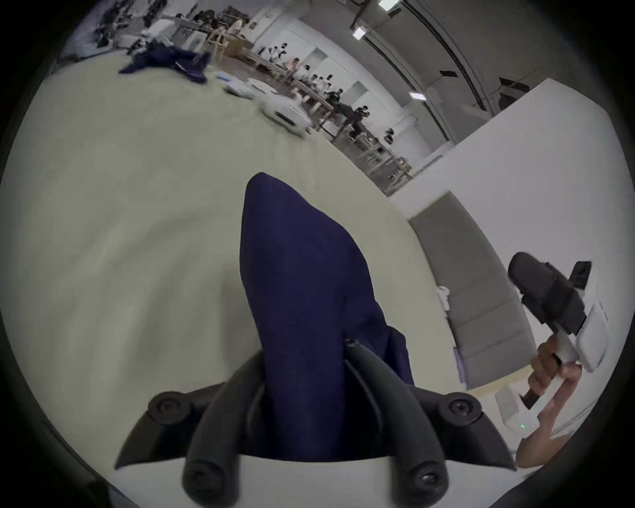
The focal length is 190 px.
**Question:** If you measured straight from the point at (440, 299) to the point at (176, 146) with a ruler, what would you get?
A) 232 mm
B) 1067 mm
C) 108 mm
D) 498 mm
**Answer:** B) 1067 mm

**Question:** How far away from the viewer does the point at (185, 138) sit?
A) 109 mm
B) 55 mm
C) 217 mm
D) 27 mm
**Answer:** C) 217 mm

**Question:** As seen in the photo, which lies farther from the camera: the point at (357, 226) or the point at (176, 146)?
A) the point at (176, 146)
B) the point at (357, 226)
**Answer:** B) the point at (357, 226)

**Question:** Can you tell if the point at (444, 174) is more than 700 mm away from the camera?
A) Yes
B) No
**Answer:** A) Yes

